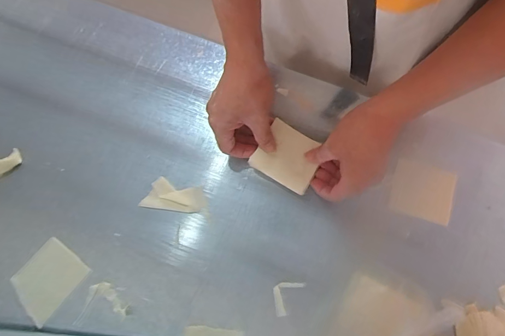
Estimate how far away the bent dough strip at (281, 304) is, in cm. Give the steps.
Opposite edges: (298, 282), (277, 316)
Real size ≈ 5.4 cm
Apparent size = √((298 − 277)² + (316 − 282)²) = 40 px
Focal length ≈ 330 px
Depth = focal length × real size ÷ apparent size = 330 × 5.4 ÷ 40 = 44.6 cm
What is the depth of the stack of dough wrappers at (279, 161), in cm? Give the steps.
Opposite edges: (254, 151), (309, 184)
Real size ≈ 9.3 cm
Apparent size = √((309 − 254)² + (184 − 151)²) = 64 px
Depth = focal length × real size ÷ apparent size = 330 × 9.3 ÷ 64 = 48.0 cm
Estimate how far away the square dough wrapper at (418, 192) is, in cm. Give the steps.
Opposite edges: (391, 181), (453, 200)
Real size ≈ 9.4 cm
Apparent size = √((453 − 391)² + (200 − 181)²) = 65 px
Depth = focal length × real size ÷ apparent size = 330 × 9.4 ÷ 65 = 47.7 cm
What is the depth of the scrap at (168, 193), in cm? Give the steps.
Opposite edges: (145, 196), (206, 204)
Real size ≈ 8.8 cm
Apparent size = √((206 − 145)² + (204 − 196)²) = 62 px
Depth = focal length × real size ÷ apparent size = 330 × 8.8 ÷ 62 = 46.8 cm
